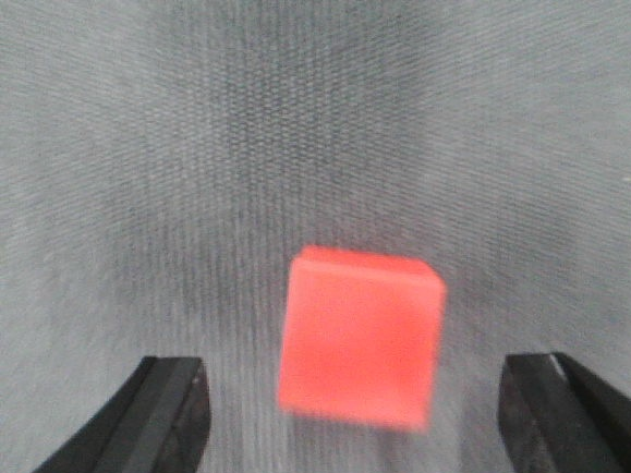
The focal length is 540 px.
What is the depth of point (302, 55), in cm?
15.0
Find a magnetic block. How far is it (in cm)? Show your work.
Pixel: (361, 338)
Edge pixels: (283, 328), (438, 347)
Size in pixels = √((438 − 283)² + (347 − 328)²) = 156 px
Real size ≈ 3.5 cm
Distance from the camera = focal length × real size / size in pixels = 540 × 3.5 / 156 = 12.1 cm
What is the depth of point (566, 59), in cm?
15.0
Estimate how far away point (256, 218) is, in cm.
15.4
